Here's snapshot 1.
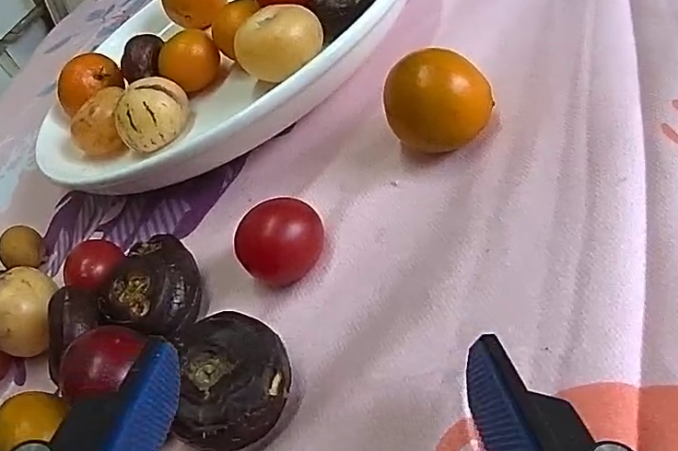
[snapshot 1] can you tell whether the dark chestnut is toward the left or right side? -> left
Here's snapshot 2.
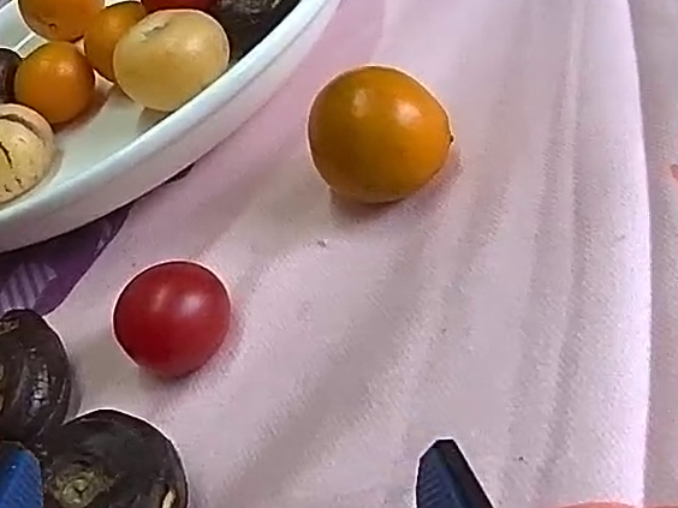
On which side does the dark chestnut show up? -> left
